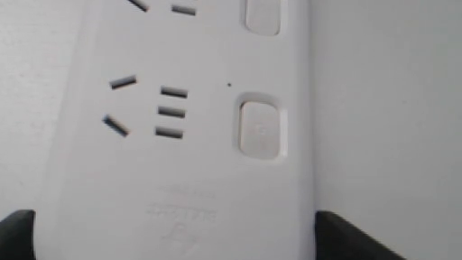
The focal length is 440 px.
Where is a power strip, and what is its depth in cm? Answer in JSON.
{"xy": [176, 208], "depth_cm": 9.8}
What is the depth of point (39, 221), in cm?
9.5
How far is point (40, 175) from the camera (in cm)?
13.0
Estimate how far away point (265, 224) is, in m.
0.10
